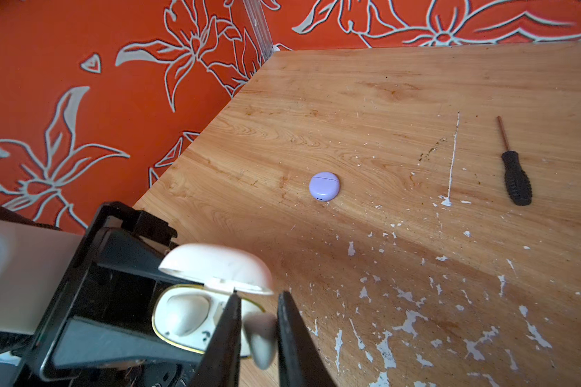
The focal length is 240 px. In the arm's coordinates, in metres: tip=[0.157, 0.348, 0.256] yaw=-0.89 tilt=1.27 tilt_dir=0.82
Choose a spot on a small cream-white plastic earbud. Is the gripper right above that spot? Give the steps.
Small cream-white plastic earbud: pixel (259, 334)
Going straight down, the gripper lands at: (261, 306)
Error right in the image ≈ 0.000 m
Error up in the image ≈ -0.010 m
Image right, in the arm's axes = (cos(yaw), sin(yaw)) = (cos(-0.89), sin(-0.89)) = (0.629, -0.777)
Image up, in the arm's axes = (-sin(yaw), cos(yaw)) = (0.777, 0.629)
Move = error right × image right + error up × image up = 0.000 × (0.629, -0.777) + (-0.010) × (0.777, 0.629) = (-0.008, -0.006) m
Target = tip + move = (0.157, 0.348) + (-0.008, -0.006) = (0.149, 0.342) m
Distance to move = √((-0.008)² + (-0.006)²) = 0.010 m
Lined up (within 0.02 m)? 0.010 < 0.02, so yes
